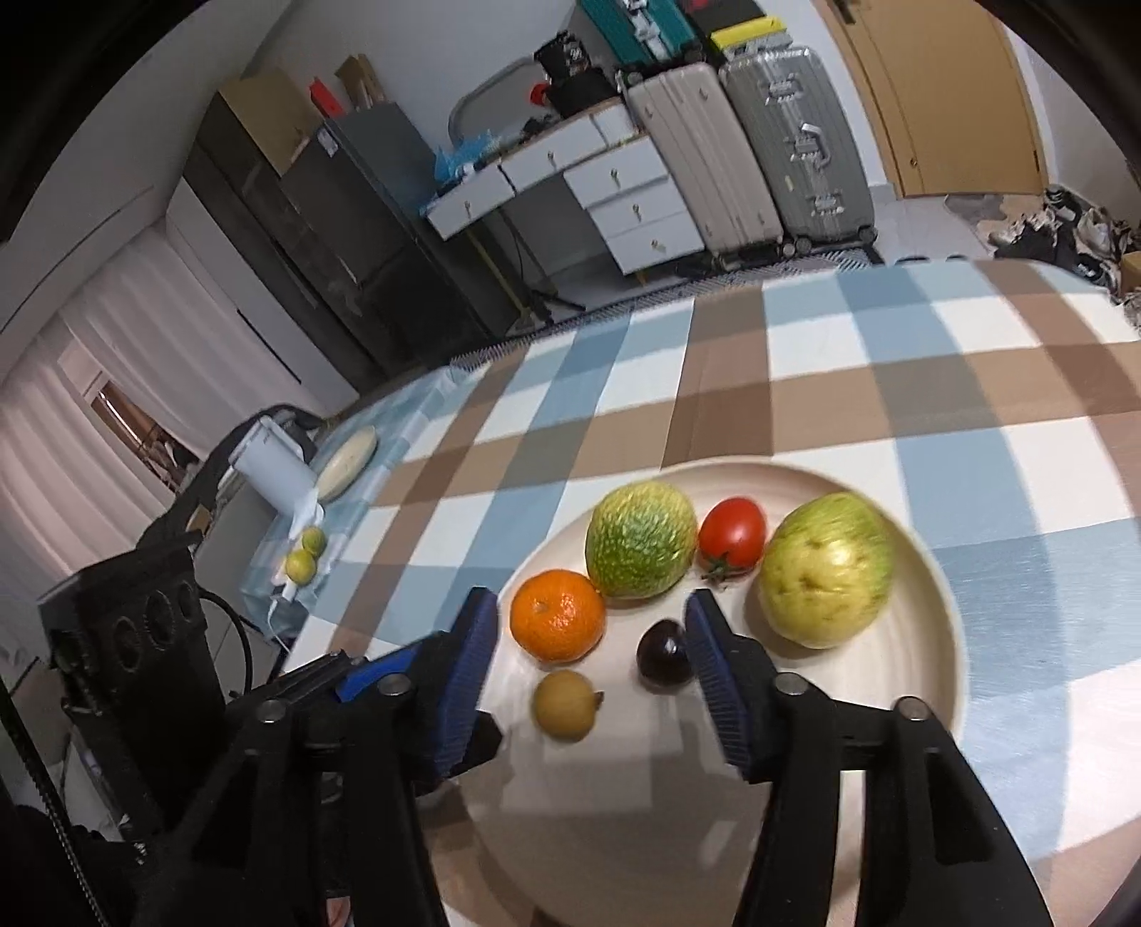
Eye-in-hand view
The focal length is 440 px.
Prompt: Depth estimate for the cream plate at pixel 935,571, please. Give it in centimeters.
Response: The cream plate at pixel 935,571 sits about 11.0 cm away.

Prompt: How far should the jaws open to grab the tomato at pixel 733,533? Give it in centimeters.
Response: I'd say 2.9 cm.

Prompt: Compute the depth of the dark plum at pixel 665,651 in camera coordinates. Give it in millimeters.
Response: That's 153 mm.

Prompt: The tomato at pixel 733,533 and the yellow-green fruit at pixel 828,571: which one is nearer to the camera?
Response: The yellow-green fruit, it seems.

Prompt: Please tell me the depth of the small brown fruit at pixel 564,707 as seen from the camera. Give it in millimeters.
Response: About 152 mm from the camera.

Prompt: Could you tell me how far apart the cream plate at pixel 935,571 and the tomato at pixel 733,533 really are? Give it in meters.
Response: I'd say 0.082 m.

